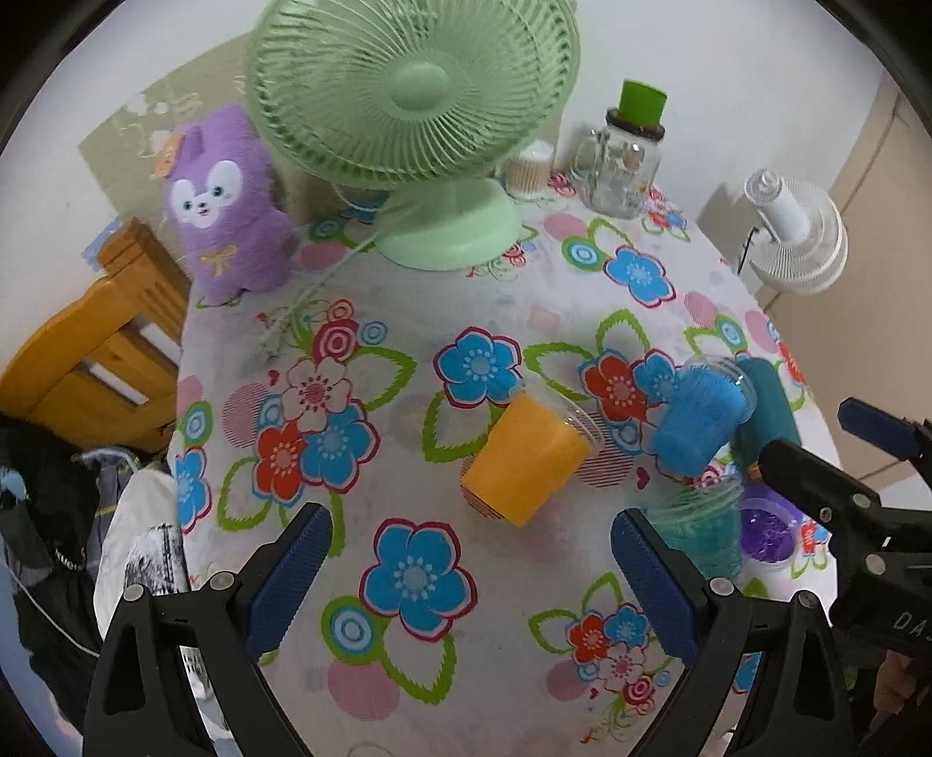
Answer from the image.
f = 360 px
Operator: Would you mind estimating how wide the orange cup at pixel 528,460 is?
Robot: It measures about 61 millimeters.
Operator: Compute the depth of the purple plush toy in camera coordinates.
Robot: 251 millimeters from the camera.
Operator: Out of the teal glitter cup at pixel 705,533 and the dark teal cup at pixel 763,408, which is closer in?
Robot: Going with the teal glitter cup.
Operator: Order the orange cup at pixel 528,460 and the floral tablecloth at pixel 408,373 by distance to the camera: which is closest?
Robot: The orange cup is closer.
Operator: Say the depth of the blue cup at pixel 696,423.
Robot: I'd estimate 230 millimeters.
